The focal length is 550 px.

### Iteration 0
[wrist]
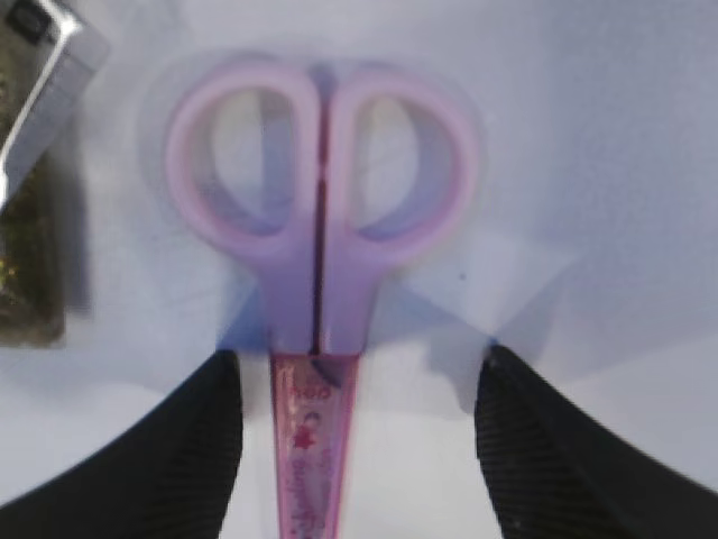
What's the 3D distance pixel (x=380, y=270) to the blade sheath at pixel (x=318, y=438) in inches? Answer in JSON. {"answer_in": 1.6}
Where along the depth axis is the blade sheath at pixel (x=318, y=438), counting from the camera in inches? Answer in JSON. {"answer_in": 4.7}
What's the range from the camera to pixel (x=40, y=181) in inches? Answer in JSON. {"answer_in": 3.7}

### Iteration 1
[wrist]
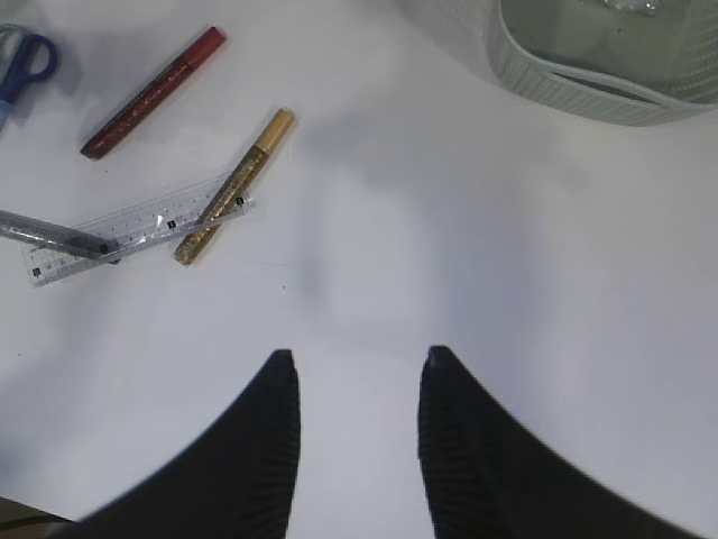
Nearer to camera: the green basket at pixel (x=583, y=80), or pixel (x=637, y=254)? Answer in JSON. {"answer": "green basket at pixel (x=583, y=80)"}
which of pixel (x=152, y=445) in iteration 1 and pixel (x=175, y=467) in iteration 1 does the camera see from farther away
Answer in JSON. {"answer": "pixel (x=152, y=445) in iteration 1"}
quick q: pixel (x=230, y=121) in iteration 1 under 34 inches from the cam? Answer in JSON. {"answer": true}

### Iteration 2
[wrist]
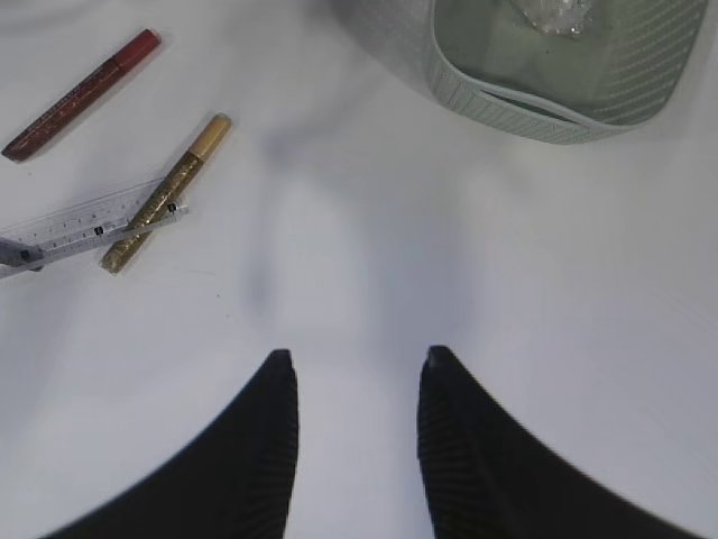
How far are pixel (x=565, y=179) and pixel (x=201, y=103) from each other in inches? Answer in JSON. {"answer_in": 10.5}

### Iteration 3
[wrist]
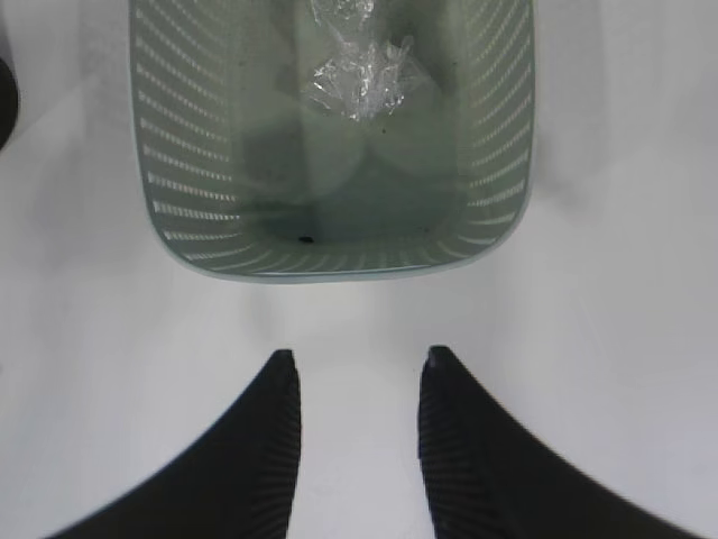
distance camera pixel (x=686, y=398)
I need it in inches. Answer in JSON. {"answer_in": 10.9}
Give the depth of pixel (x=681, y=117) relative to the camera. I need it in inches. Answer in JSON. {"answer_in": 11.3}

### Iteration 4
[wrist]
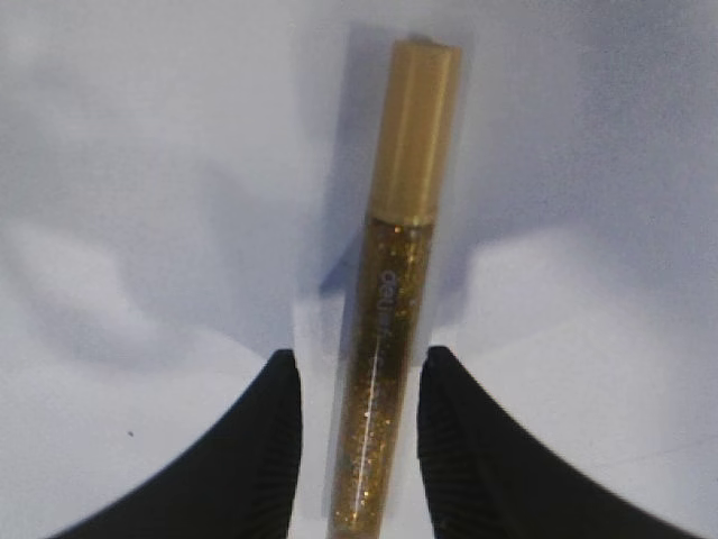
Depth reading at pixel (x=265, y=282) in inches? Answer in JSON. {"answer_in": 5.0}
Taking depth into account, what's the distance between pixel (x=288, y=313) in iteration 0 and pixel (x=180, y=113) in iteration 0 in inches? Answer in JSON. {"answer_in": 1.7}
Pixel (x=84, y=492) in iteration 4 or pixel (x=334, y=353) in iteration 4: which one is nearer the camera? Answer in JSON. {"answer": "pixel (x=334, y=353) in iteration 4"}
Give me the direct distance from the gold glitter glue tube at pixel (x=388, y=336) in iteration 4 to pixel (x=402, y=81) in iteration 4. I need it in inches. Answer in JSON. {"answer_in": 2.1}
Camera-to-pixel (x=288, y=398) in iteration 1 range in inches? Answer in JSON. {"answer_in": 4.0}
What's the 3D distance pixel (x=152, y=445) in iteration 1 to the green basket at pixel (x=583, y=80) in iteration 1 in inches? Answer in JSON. {"answer_in": 14.4}
